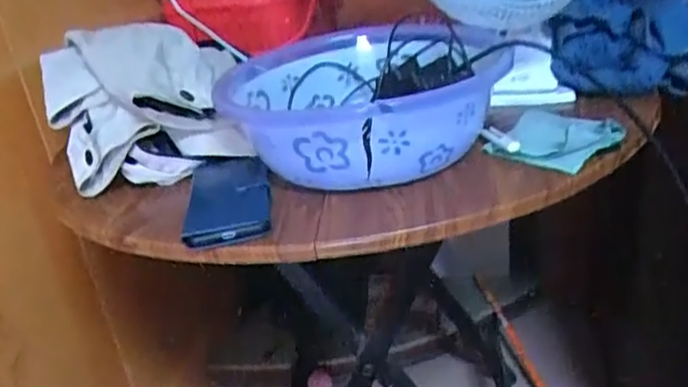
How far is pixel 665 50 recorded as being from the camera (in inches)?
29.34

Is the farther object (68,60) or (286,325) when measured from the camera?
(286,325)

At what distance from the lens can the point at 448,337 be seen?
56.41 inches

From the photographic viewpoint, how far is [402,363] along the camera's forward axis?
4.665ft

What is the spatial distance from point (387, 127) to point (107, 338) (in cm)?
92.9

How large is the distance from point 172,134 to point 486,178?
32.9 centimetres

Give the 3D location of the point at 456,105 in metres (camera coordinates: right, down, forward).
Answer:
(0.098, -0.077, 0.550)

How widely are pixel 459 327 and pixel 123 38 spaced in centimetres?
98.3

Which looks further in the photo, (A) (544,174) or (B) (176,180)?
(B) (176,180)

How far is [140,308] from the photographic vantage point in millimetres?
1267

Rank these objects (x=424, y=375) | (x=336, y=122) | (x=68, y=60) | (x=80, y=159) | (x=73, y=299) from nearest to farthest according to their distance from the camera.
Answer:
(x=336, y=122) < (x=80, y=159) < (x=68, y=60) < (x=73, y=299) < (x=424, y=375)

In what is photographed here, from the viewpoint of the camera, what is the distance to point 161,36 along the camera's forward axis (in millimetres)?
726

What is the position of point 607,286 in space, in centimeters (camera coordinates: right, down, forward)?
(47.2, 16.7, 112.5)

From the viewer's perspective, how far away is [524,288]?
1451 mm

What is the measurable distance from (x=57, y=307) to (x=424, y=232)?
2.830ft

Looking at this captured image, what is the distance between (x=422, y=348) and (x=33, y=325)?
2.592 ft

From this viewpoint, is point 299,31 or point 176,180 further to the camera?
point 299,31

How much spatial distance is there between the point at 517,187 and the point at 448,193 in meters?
0.08

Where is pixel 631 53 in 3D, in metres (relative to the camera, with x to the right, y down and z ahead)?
(0.350, -0.171, 0.762)

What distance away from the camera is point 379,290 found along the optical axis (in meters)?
1.35

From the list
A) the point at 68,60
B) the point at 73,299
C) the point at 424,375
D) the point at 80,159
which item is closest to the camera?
the point at 80,159

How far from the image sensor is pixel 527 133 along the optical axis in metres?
0.64

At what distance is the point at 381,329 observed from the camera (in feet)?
4.58
